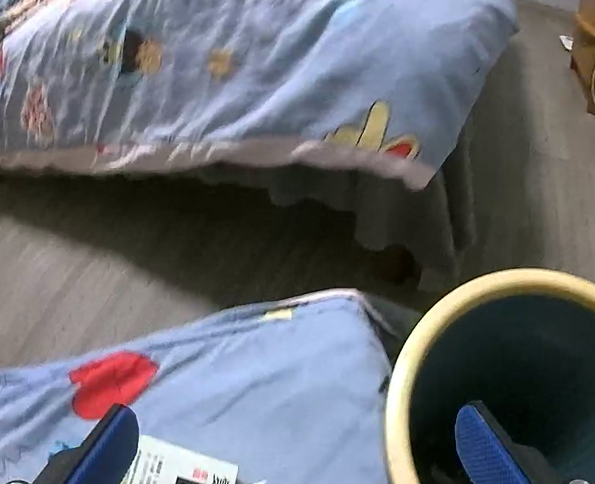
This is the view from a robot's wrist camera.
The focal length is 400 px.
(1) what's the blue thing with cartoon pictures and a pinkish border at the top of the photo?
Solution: it's a printed cloth cover, like a bedspread.
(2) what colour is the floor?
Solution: greyish brown
(3) What depth does the camera see the bin at (533, 329) at?
Solution: 314 mm
(4) If you stretched a string from the blue blanket at (302, 394) straight to the bin at (533, 329), how long would it be?
Solution: 223 mm
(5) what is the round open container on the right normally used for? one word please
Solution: trash
